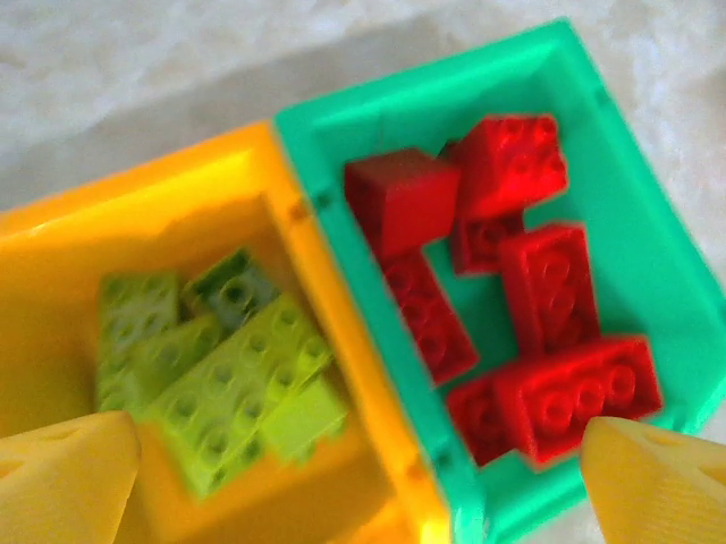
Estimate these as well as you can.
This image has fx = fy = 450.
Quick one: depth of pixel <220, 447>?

Roughly 148 mm.

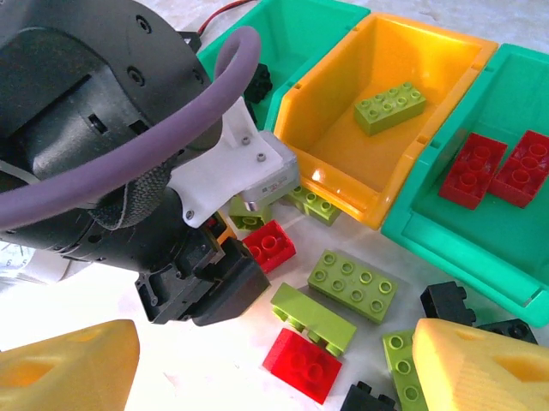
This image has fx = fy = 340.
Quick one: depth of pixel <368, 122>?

Roughly 333 mm.

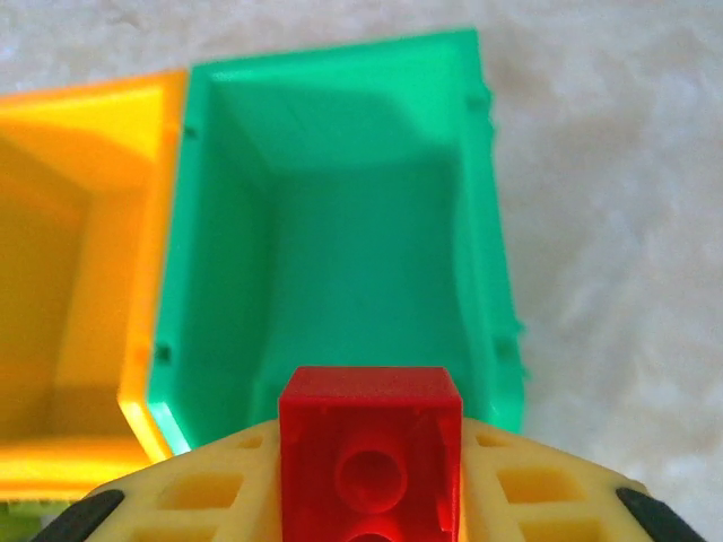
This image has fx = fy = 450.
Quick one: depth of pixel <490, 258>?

Roughly 144 mm.

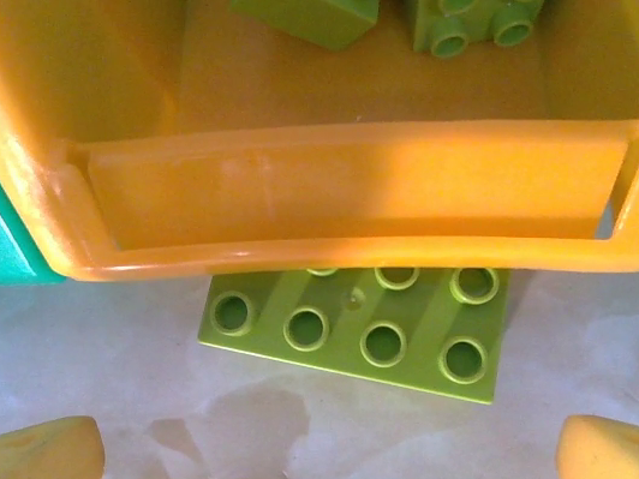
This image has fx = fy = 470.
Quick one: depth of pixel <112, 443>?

Roughly 117 mm.

